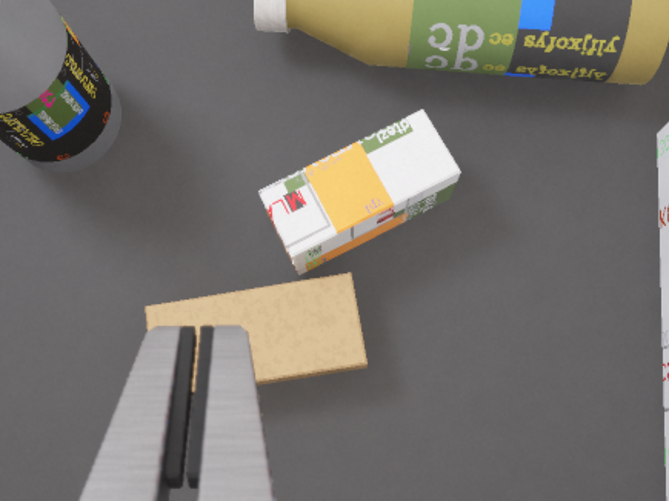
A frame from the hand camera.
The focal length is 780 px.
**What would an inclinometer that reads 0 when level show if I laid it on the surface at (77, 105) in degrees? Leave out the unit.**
90

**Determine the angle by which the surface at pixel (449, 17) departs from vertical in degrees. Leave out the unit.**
51

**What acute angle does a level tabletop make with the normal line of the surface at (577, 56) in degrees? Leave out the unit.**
23

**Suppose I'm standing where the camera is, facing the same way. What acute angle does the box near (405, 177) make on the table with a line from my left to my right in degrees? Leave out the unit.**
27

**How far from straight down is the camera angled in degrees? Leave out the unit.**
12

